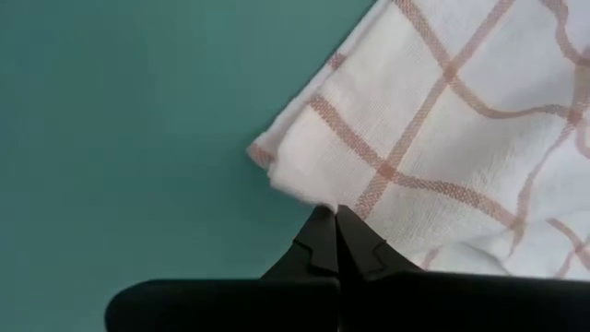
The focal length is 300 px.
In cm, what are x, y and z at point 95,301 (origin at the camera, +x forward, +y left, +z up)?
(12.7, 8.7, -5.8)

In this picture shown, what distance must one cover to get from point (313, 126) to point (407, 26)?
64mm

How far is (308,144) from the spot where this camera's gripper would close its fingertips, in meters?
0.037

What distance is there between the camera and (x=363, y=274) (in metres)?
0.062

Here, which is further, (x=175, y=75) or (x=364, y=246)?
(x=175, y=75)

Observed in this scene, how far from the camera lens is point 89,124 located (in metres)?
0.113

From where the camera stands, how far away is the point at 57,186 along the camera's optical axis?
0.375 ft

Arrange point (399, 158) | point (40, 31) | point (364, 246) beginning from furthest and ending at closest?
point (399, 158) → point (40, 31) → point (364, 246)

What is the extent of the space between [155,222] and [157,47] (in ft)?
0.235

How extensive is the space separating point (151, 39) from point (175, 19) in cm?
1.2

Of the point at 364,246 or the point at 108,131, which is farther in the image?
the point at 108,131

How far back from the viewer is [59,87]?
0.355 ft

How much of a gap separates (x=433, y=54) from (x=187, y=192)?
0.130 m

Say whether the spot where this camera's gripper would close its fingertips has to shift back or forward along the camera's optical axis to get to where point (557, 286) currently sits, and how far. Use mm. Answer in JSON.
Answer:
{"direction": "back", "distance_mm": 74}

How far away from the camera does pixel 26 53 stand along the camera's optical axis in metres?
0.104

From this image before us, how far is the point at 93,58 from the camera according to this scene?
110 mm

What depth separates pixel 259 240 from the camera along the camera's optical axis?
0.469 feet

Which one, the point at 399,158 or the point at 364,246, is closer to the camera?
the point at 364,246

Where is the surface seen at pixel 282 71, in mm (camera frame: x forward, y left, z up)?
(130, 6, 42)

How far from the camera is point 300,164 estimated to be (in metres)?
0.131

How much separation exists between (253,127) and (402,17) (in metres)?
0.084

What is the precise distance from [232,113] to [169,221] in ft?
0.178

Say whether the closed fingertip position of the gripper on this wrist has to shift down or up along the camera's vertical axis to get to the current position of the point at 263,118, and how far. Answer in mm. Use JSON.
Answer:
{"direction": "up", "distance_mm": 40}

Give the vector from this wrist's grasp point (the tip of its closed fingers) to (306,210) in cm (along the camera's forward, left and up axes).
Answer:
(3.7, 0.6, -0.3)

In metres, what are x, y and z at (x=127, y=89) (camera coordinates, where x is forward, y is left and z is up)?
(0.115, 0.066, 0.030)

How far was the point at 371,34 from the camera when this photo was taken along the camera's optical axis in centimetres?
13.3

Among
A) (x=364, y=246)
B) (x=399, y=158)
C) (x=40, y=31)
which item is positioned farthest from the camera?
(x=399, y=158)
